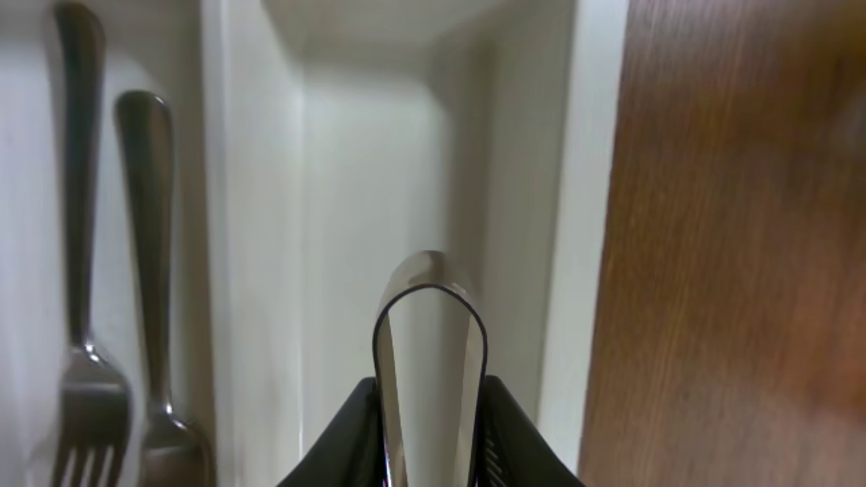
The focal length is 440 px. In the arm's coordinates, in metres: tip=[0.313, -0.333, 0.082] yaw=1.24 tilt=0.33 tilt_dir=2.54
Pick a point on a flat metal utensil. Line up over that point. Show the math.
Flat metal utensil: at (426, 359)
Going straight down, the gripper lands at: (413, 301)
Offset right in the image ~ 0.005 m
Offset up in the image ~ -0.025 m
Image right, in the arm's axes = (cos(yaw), sin(yaw)) = (cos(1.24), sin(1.24)) = (0.325, 0.946)
Image up, in the arm's axes = (-sin(yaw), cos(yaw)) = (-0.946, 0.325)
Move = offset right * image right + offset up * image up = 0.005 * (0.325, 0.946) + (-0.025) * (-0.946, 0.325) = (0.025, -0.003) m
New position = tip + move = (0.313, -0.333) + (0.025, -0.003) = (0.338, -0.336) m
Distance to move = sqrt(0.025**2 + (-0.003)**2) = 0.025 m
Lined up to begin with (within 0.02 m)? 0.025 >= 0.02, so no
